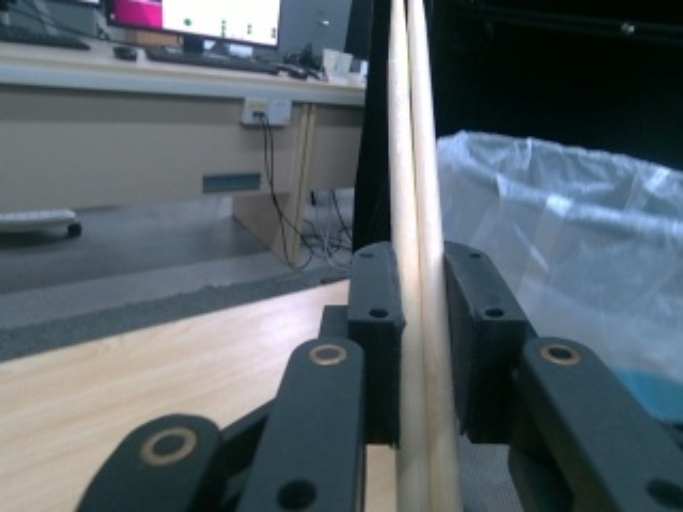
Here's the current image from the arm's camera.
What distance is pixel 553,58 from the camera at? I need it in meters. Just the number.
1.2
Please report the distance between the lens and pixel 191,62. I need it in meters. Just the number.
1.6
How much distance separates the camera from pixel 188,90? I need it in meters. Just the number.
1.4
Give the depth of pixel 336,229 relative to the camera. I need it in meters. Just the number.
2.4
